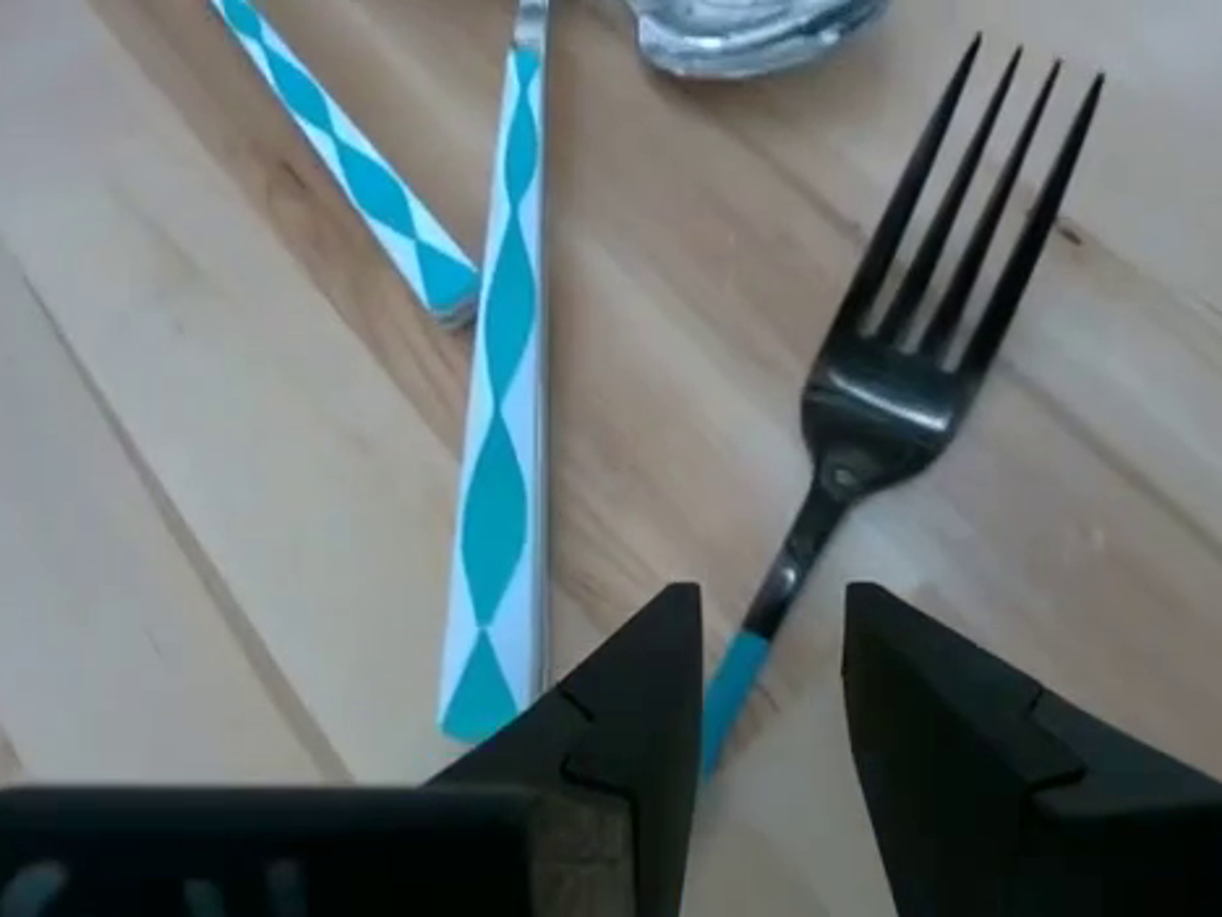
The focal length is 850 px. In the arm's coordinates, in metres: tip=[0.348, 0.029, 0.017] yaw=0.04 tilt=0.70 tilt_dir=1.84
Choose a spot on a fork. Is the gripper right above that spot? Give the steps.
Fork: pixel (889, 393)
Where the gripper would land: (792, 634)
Gap right in the image ≈ 0.016 m
Gap up in the image ≈ 0.036 m
Image right, in the arm's axes = (cos(yaw), sin(yaw)) = (cos(0.04), sin(0.04)) = (0.999, 0.040)
Image up, in the arm's axes = (-sin(yaw), cos(yaw)) = (-0.040, 0.999)
Move = gap right × image right + gap up × image up = 0.016 × (0.999, 0.040) + 0.036 × (-0.040, 0.999) = (0.015, 0.037) m
Target = tip + move = (0.348, 0.029) + (0.015, 0.037) = (0.363, 0.066) m
Distance to move = √(0.015² + 0.037²) = 0.040 m
Lined up (within 0.02 m)? 0.040 ≥ 0.02, so no
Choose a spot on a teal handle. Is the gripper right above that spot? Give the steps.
Teal handle: pixel (732, 680)
Where the gripper would land: (792, 634)
Gap right in the image ≈ -0.009 m
Gap up in the image ≈ -0.007 m
Image right, in the arm's axes = (cos(yaw), sin(yaw)) = (cos(0.04), sin(0.04)) = (0.999, 0.040)
Image up, in the arm's axes = (-sin(yaw), cos(yaw)) = (-0.040, 0.999)
Move = gap right × image right + gap up × image up = -0.009 × (0.999, 0.040) + (-0.007) × (-0.040, 0.999) = (-0.009, -0.007) m
Target = tip + move = (0.348, 0.029) + (-0.009, -0.007) = (0.339, 0.022) m
Distance to move = √((-0.009)² + (-0.007)²) = 0.011 m
Lined up (within 0.02 m)? 0.011 < 0.02, so yes
